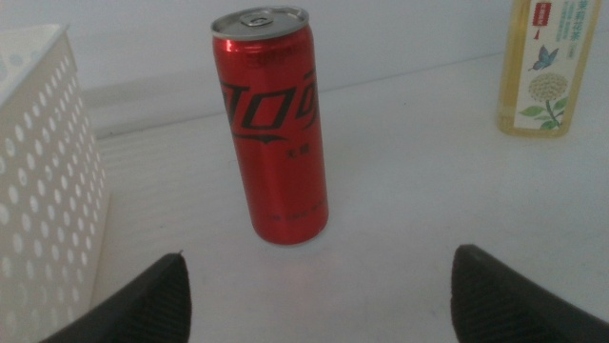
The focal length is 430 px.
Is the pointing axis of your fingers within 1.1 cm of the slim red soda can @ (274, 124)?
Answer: no
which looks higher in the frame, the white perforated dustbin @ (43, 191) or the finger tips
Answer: The white perforated dustbin @ (43, 191) is higher in the frame.
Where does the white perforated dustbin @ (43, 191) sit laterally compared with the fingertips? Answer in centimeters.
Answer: Maybe 14.3 cm left.
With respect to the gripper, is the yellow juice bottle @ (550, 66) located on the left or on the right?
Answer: Looks like right.
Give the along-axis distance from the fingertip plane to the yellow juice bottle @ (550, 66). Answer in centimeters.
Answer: Close to 25.2 cm.
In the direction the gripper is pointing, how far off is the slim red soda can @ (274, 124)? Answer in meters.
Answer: Approx. 0.126 m.
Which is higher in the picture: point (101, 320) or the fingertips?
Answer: The fingertips are higher in the picture.
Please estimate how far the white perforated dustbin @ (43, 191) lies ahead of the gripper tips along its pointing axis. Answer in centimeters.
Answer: Roughly 11.2 cm.
